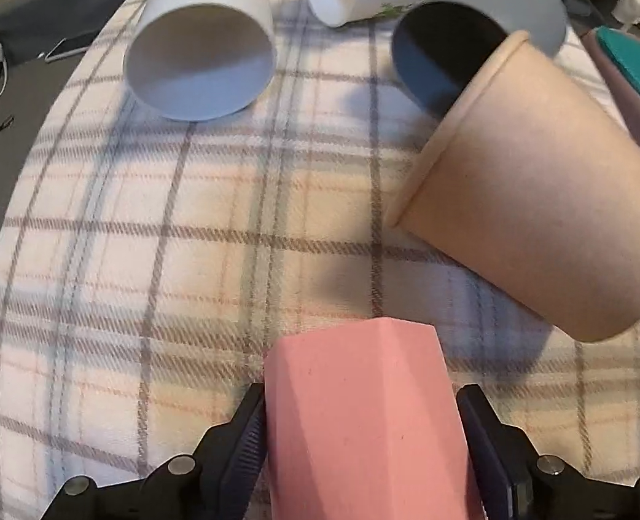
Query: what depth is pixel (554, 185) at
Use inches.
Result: Approximately 3.4 in.
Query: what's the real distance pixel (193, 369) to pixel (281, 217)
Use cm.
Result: Approximately 7.2 cm.
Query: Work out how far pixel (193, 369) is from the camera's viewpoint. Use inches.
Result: Approximately 5.4 in.
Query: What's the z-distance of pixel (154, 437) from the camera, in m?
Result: Approximately 0.126 m.
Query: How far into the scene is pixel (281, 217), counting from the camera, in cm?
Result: Approximately 16.0 cm.
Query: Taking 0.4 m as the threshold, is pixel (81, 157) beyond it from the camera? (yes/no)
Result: No.
